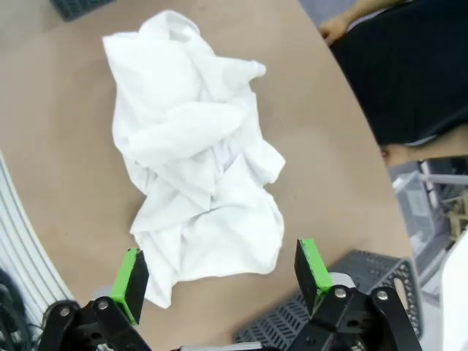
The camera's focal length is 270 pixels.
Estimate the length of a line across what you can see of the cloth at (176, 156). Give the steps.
Physical size: about 19.7 cm
Opposite edges: (126, 166), (265, 141)
Size in pixels = sqrt((265 - 126)^2 + (166 - 141)^2) = 141 px
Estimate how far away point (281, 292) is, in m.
0.410
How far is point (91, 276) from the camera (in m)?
0.340
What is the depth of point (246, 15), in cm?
40.0
